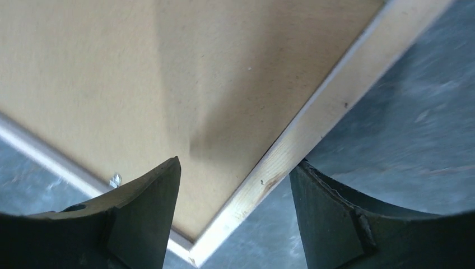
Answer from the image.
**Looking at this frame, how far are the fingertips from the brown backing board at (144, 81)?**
78 mm.

